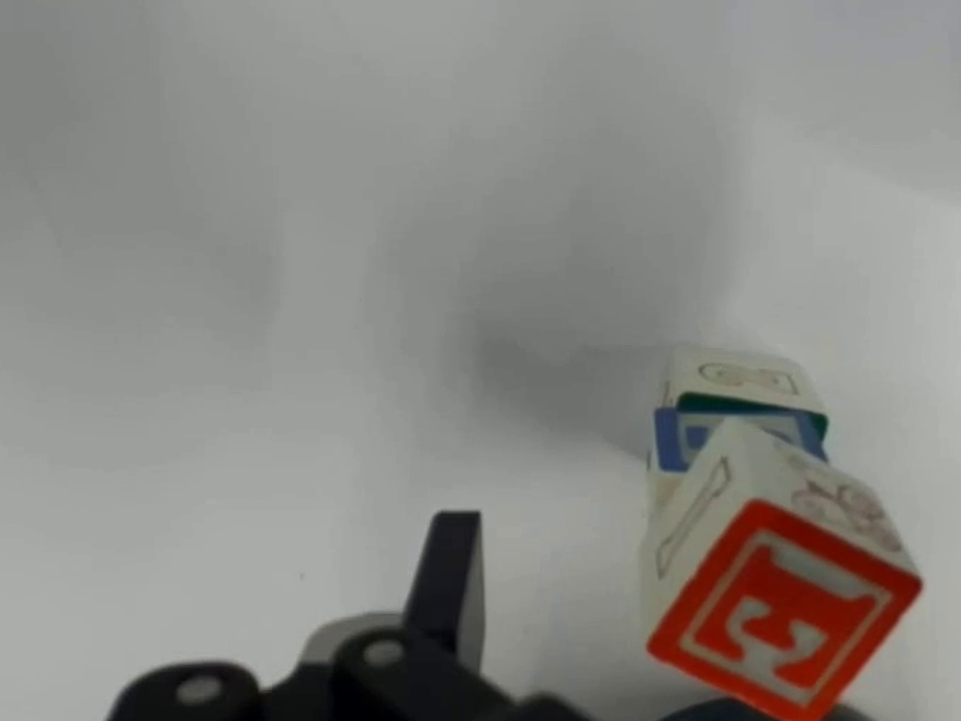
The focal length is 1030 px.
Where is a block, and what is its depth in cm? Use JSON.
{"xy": [781, 583], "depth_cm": 14.8}
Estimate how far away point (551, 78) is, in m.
0.21
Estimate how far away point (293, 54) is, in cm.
20.7
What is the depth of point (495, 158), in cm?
21.4
